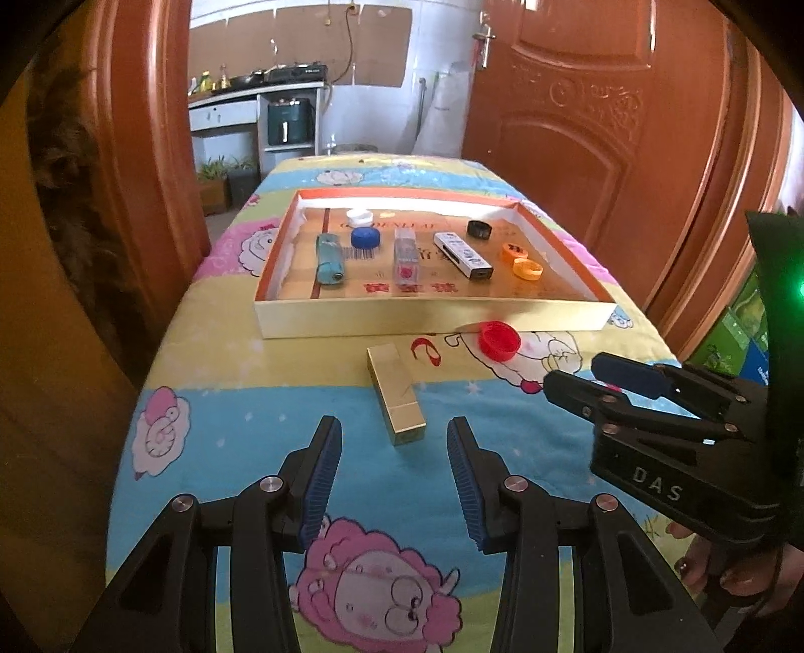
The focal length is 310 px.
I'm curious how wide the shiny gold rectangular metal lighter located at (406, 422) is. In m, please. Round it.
0.02 metres

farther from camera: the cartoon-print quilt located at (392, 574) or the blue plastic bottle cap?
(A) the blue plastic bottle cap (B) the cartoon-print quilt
(A)

